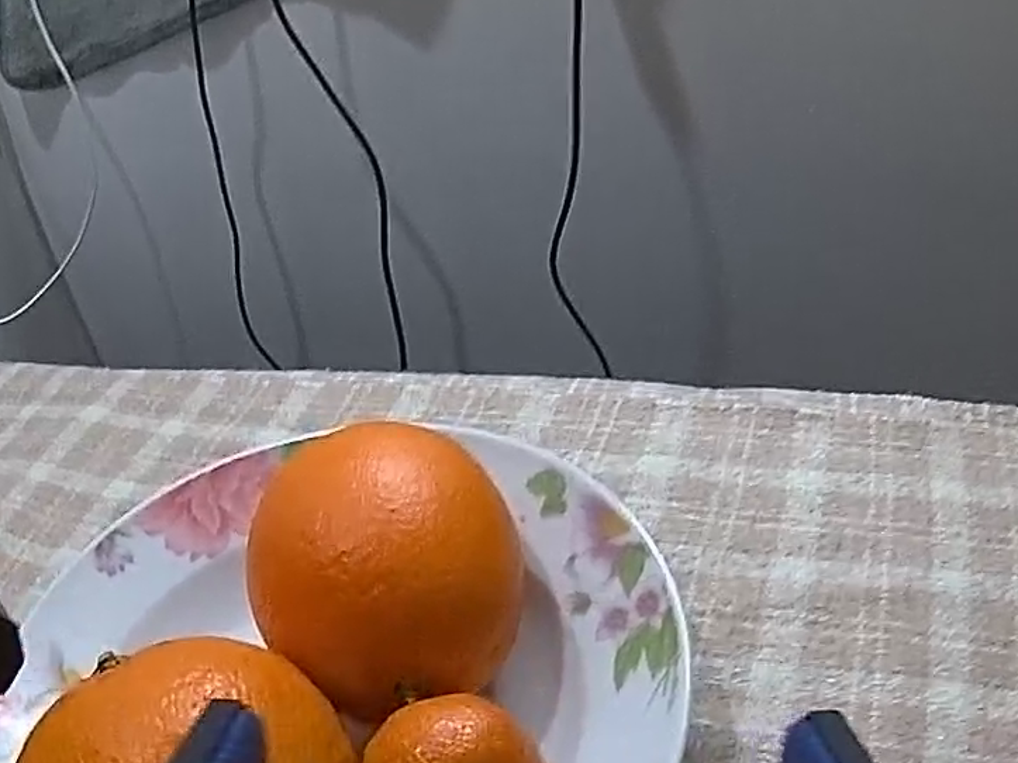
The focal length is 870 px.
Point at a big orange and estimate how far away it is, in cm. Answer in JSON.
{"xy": [380, 566], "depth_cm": 17.4}
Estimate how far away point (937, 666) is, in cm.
20.4
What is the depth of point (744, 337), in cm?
48.7
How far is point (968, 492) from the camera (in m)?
0.247
